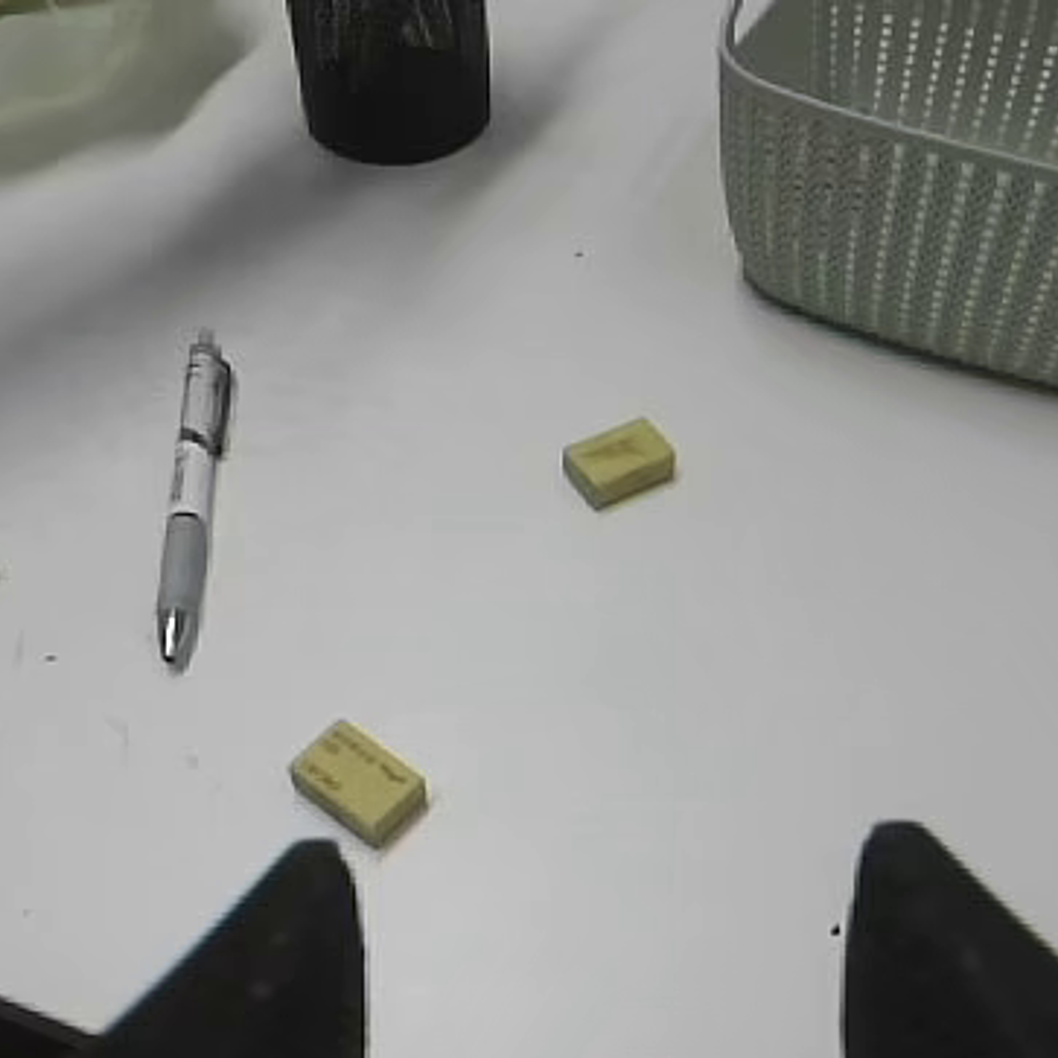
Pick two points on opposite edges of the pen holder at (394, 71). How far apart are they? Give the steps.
Actual span ≈ 7.4 cm
Opposite edges: (301, 81), (488, 81)
Apparent span = 488 − 301 = 187 px
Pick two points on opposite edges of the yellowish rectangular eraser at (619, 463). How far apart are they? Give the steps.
Actual span ≈ 3.4 cm
Opposite edges: (573, 482), (668, 444)
Apparent span = √((668 − 573)² + (482 − 444)²) = 102 px
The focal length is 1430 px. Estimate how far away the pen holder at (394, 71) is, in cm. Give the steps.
Distance = focal length × actual span ÷ apparent span = 1430 × 7.4 ÷ 187 = 56.6 cm
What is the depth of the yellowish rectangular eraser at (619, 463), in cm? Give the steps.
Distance = focal length × actual span ÷ apparent span = 1430 × 3.4 ÷ 102 = 47.7 cm
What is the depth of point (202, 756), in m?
0.40
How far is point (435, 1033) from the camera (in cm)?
34.9
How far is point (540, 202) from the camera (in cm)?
56.6
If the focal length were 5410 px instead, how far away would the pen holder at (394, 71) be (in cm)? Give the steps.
Distance = focal length × actual span ÷ apparent span = 5410 × 7.4 ÷ 187 = 214.1 cm
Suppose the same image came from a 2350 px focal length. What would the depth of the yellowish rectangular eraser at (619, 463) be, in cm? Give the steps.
Distance = focal length × actual span ÷ apparent span = 2350 × 3.4 ÷ 102 = 78.3 cm
